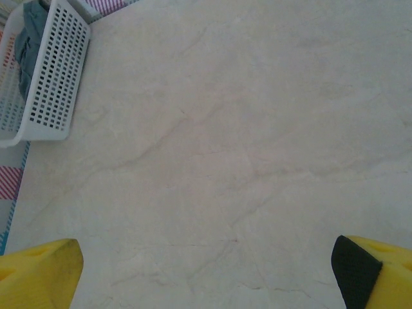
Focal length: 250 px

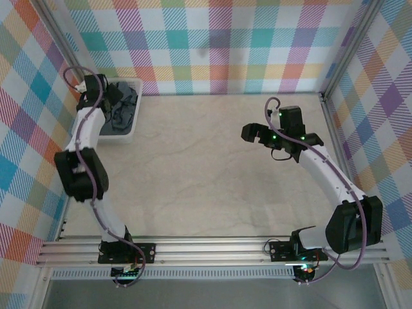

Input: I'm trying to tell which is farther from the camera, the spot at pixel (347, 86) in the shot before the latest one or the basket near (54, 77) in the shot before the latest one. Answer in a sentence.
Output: Depth comparison of the spot at pixel (347, 86) in the shot before the latest one and the basket near (54, 77) in the shot before the latest one: the farther is the basket near (54, 77) in the shot before the latest one.
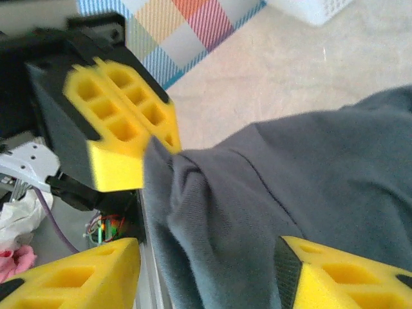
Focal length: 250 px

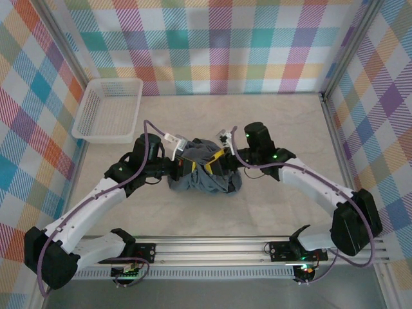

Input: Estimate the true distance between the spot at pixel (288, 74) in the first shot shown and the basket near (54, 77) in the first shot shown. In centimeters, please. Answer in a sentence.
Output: The real-world distance between the spot at pixel (288, 74) in the first shot shown and the basket near (54, 77) in the first shot shown is approximately 45.1 centimeters.
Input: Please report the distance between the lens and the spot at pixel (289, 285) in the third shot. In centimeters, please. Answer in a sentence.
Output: The distance between the lens and the spot at pixel (289, 285) in the third shot is 8.2 centimeters.
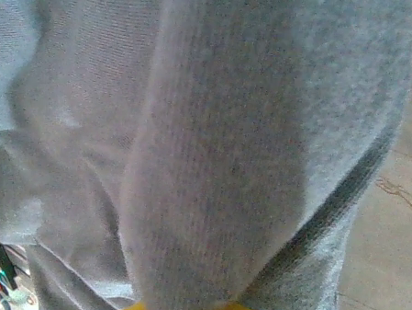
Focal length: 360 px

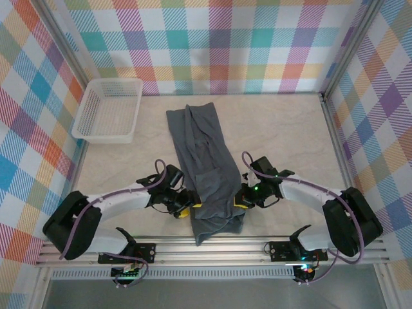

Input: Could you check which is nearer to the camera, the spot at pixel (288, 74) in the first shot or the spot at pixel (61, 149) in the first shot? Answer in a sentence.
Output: In the comparison between the spot at pixel (288, 74) in the first shot and the spot at pixel (61, 149) in the first shot, the closer to the camera is the spot at pixel (288, 74) in the first shot.
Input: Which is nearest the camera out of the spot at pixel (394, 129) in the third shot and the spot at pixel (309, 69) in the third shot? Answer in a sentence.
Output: Between the spot at pixel (394, 129) in the third shot and the spot at pixel (309, 69) in the third shot, the one more in the foreground is the spot at pixel (394, 129) in the third shot.
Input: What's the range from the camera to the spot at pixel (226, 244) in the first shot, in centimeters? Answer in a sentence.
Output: The z-distance from the camera to the spot at pixel (226, 244) in the first shot is 29.9 centimeters.
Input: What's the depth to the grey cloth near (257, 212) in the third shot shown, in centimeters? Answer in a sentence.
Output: The depth of the grey cloth near (257, 212) in the third shot shown is 11.8 centimeters.
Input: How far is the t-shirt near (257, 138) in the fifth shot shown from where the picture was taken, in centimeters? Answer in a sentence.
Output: The t-shirt near (257, 138) in the fifth shot shown has a depth from the camera of 7.7 centimeters.
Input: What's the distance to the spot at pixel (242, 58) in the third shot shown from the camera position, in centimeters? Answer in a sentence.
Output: The spot at pixel (242, 58) in the third shot shown sits 51.7 centimeters from the camera.
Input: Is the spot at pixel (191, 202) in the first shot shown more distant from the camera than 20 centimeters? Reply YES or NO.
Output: YES.
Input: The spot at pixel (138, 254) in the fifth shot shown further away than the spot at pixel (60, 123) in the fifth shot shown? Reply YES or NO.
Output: NO.
